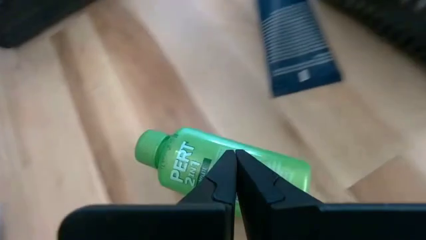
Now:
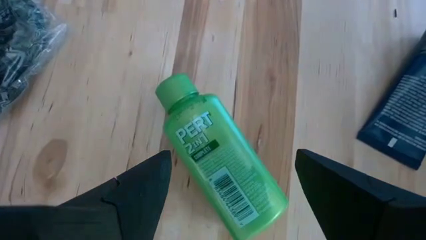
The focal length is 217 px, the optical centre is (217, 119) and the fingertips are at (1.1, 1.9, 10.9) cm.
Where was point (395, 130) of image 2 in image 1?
[294, 65]
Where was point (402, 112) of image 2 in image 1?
[285, 48]
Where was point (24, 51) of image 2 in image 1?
out of view
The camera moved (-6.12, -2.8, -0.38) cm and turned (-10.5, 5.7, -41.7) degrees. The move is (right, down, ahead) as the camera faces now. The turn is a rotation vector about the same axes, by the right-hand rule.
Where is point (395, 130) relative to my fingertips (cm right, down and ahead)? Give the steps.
Same point in image 1: (294, 65)
Lens distortion: small
Corrected for the turn = (294, 65) rotated by (10.5, -5.7, 41.7) degrees = (304, 86)
Parallax in x = 304 - 395 = -91 px
Pixels from centre = 304 - 217 = 87 px
Depth = (focal length · move right - pixels from centre · move ahead) / parallax = (217 · (-6.12) - 87 · (-0.38)) / (-91) = (-1328.04 - (-33.06)) / (-91) = -1294.98 / (-91) = 14.2 cm
Right of the camera ≈ 11.8 cm
Down from the camera ≈ 0.7 cm
From the fingertips = (right, down, depth) - fingertips = (11.8, 0.7, 14.2) - (1.1, 1.9, 10.9) = (10.7, -1.2, 3.3) cm
Between the fingers? no
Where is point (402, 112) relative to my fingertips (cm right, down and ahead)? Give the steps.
Same point in image 1: (285, 48)
Lens distortion: small
Corrected for the turn = (285, 48) rotated by (10.5, -5.7, 41.7) degrees = (311, 67)
Parallax in x = 311 - 402 = -91 px
Pixels from centre = 311 - 217 = 94 px
Depth = (focal length · move right - pixels from centre · move ahead) / parallax = (217 · (-6.12) - 94 · (-0.38)) / (-91) = (-1328.04 - (-35.72)) / (-91) = -1292.32 / (-91) = 14.2 cm
Right of the camera ≈ 12.3 cm
Down from the camera ≈ -0.5 cm
From the fingertips = (right, down, depth) - fingertips = (12.3, -0.5, 14.2) - (1.1, 1.9, 10.9) = (11.2, -2.4, 3.3) cm
Between the fingers? no
